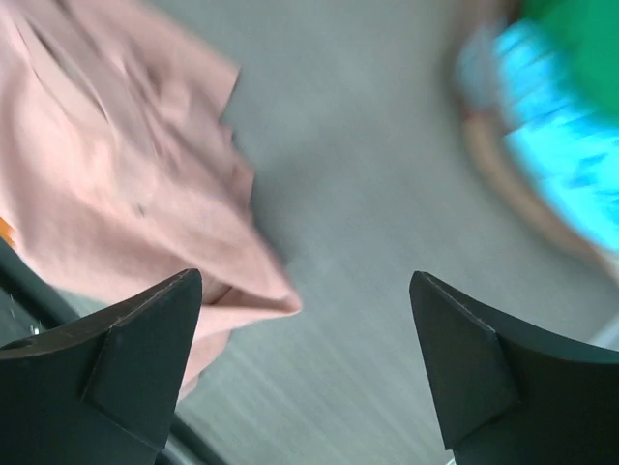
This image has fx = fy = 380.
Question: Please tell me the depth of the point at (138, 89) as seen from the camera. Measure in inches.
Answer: approx. 10.7 in

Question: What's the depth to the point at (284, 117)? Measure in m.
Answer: approx. 0.345 m

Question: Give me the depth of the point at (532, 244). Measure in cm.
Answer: approx. 40.2 cm

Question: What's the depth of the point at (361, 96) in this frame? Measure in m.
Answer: approx. 0.354 m

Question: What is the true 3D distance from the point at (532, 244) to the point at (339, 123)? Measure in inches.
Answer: approx. 9.6 in

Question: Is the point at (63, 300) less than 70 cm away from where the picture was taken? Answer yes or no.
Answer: yes

